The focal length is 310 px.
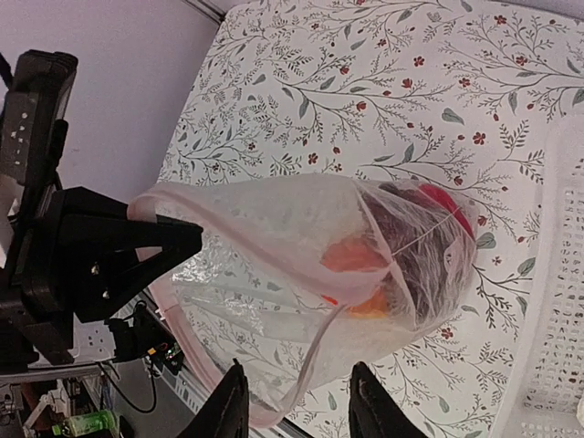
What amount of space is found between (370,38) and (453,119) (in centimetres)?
19.3

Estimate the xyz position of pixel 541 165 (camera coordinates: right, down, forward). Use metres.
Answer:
(0.288, -0.060, 0.278)

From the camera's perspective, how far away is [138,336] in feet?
1.820

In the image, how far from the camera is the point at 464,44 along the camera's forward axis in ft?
1.109

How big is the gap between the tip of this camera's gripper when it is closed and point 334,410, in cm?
36.6

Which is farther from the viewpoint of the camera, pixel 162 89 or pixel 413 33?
pixel 162 89

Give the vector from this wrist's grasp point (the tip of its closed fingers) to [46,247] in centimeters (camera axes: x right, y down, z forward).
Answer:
(-11.6, -3.8, 1.9)

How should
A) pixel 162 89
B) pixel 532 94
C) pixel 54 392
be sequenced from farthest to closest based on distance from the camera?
1. pixel 54 392
2. pixel 162 89
3. pixel 532 94

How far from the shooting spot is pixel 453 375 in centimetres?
30.4

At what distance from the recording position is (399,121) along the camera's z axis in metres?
0.385

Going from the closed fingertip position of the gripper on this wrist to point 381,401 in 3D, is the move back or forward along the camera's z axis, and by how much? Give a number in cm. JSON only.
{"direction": "back", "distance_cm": 2.6}

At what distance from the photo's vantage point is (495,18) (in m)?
0.312

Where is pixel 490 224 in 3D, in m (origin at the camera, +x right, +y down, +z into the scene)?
(0.226, 0.009, 0.308)

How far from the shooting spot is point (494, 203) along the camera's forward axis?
1.011 feet

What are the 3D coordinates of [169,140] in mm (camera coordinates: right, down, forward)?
(-310, -191, 720)

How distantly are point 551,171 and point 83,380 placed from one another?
4.657 feet

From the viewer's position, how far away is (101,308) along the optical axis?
0.148 metres

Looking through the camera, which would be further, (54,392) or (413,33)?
(54,392)

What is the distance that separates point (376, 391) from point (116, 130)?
28.39 inches

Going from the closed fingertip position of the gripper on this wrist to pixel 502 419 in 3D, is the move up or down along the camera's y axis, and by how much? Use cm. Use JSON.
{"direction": "down", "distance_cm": 12.3}

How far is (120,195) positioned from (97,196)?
23.71 inches

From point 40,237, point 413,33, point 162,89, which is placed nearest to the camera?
point 40,237

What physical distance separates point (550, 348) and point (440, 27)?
44.3 cm

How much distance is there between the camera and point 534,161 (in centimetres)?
28.3

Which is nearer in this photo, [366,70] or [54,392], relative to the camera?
[366,70]

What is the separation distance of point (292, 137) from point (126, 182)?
441 mm

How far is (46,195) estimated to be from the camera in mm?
140
